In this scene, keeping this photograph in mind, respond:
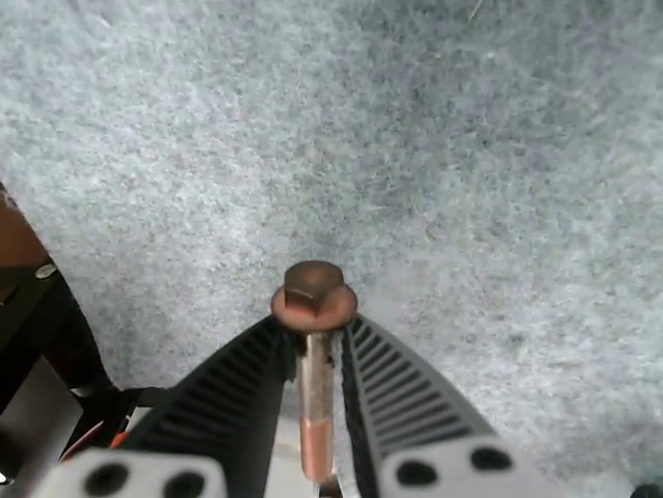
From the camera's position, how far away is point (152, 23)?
0.125 m

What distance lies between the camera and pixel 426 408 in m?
0.087

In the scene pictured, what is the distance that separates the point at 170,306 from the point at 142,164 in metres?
0.064

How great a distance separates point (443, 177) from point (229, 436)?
98 mm

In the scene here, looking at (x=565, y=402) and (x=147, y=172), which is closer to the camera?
(x=147, y=172)

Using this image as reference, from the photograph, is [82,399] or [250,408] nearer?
[250,408]

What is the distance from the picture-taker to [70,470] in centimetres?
7.0

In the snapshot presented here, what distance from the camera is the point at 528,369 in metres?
0.198

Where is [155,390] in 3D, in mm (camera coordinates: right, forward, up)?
(-84, 225, -68)

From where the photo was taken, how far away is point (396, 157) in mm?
142

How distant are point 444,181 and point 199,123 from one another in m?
0.077

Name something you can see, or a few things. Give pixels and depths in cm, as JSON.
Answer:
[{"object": "copper bolt", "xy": [314, 296], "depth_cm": 11.4}]

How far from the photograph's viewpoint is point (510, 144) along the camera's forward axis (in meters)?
0.137

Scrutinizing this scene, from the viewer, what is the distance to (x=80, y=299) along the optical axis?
19.3 cm

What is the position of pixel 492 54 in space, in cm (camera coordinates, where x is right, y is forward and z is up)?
(4.2, 12.3, 5.1)

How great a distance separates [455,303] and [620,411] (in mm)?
103

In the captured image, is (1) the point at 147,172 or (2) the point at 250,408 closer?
(2) the point at 250,408

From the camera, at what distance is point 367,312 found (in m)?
0.184
